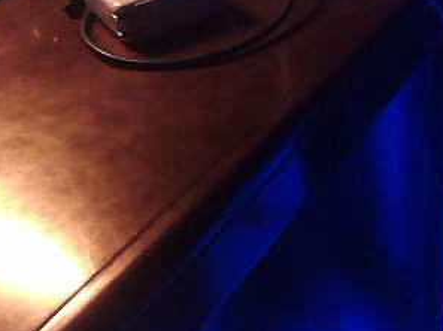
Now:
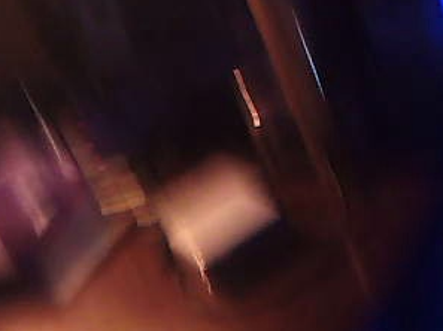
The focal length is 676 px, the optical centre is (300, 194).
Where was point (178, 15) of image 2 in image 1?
out of view
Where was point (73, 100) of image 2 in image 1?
out of view
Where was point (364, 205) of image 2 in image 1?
[310, 8]
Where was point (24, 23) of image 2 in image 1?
out of view
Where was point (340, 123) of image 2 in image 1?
out of view
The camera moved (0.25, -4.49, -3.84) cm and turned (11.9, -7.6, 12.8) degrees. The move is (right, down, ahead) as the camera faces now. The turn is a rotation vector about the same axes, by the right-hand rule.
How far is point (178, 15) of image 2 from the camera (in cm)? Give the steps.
Same point in image 1: out of view, so can't triangulate
Depth ≈ 76.2 cm
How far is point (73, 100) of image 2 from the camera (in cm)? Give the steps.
Same point in image 1: out of view, so can't triangulate
Depth ≈ 82.9 cm
